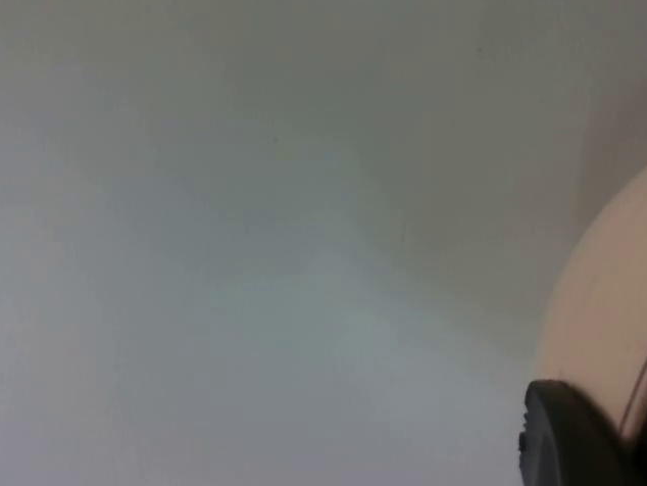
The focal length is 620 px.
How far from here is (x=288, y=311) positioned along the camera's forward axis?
21.9 cm

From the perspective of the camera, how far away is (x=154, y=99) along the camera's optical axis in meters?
0.198

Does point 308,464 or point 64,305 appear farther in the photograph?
point 308,464

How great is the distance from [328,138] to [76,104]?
0.259 ft

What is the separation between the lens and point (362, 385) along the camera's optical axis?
227mm

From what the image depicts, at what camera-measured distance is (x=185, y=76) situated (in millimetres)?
197

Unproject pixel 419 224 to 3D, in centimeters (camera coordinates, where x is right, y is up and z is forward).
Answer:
(3.3, 0.6, 21.4)

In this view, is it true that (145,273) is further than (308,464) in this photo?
No

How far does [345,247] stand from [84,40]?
0.104m

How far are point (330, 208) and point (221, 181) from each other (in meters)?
0.037

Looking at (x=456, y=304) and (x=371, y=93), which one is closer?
(x=371, y=93)

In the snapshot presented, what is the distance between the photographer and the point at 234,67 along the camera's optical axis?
19.7 cm

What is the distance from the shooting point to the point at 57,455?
0.742 feet

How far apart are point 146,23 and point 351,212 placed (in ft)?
0.283

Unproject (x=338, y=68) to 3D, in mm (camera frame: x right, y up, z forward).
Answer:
(5, 55, 199)

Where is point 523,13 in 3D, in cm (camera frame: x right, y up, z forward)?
(6.2, 7.2, 19.8)

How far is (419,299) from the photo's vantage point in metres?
0.221

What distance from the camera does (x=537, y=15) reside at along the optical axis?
0.652 ft

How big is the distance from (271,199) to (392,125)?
4.6 cm

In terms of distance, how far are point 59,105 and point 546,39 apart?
0.154m

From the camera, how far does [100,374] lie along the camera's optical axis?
220 mm
